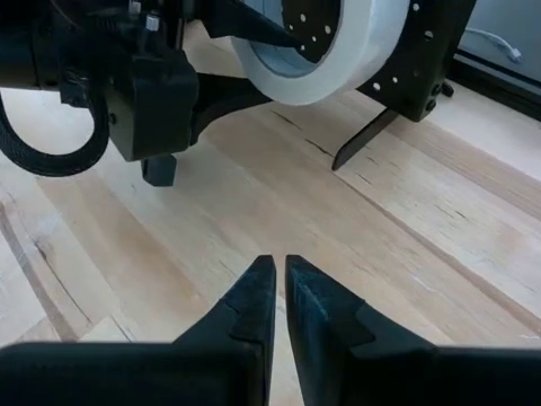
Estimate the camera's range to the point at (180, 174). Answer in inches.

11.5 inches or so.

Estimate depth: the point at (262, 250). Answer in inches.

Roughly 9.9 inches from the viewpoint.

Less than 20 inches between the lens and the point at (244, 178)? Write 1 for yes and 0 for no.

1

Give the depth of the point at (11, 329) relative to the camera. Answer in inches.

About 9.2 inches from the camera.

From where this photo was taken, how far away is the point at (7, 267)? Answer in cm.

About 25.9 centimeters from the camera.

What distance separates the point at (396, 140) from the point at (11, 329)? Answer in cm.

Straight line: 31.0 centimeters.

